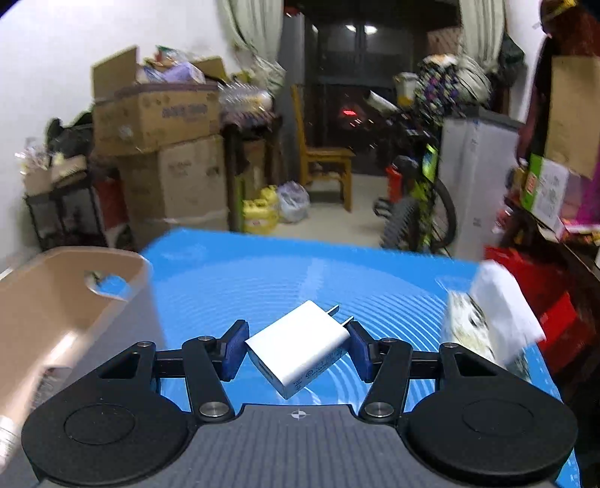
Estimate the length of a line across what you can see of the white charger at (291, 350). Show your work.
Physical span ≈ 4.1 cm
Edges: (262, 373), (334, 319)
Span in pixels = √((334 − 262)² + (373 − 319)²) = 90 px
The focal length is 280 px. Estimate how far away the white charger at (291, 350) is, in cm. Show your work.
Depth = focal length × physical span ÷ span in pixels = 280 × 4.1 ÷ 90 = 12.8 cm
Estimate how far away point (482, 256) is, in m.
1.262
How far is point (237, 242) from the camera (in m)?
0.546
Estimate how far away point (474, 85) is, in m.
1.237
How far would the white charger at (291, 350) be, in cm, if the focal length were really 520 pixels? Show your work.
Depth = focal length × physical span ÷ span in pixels = 520 × 4.1 ÷ 90 = 23.7 cm
